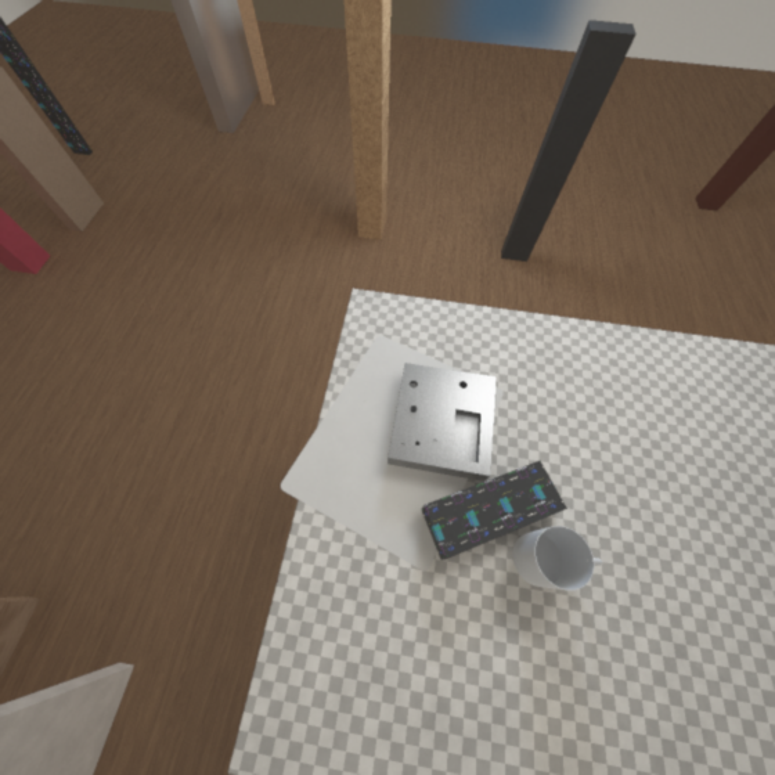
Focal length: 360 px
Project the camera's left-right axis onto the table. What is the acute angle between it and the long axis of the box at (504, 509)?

20°

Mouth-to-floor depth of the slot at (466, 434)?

0.027 metres

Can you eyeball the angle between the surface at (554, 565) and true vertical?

88°

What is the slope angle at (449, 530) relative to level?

0°

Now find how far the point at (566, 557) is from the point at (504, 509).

0.141 metres

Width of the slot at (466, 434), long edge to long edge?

0.055 metres

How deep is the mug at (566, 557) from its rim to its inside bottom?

0.107 metres

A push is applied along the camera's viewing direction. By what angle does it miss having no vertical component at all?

63°

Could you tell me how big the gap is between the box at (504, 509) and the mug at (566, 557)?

0.013 metres

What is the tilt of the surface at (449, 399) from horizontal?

0°

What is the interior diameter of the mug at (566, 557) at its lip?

0.091 metres

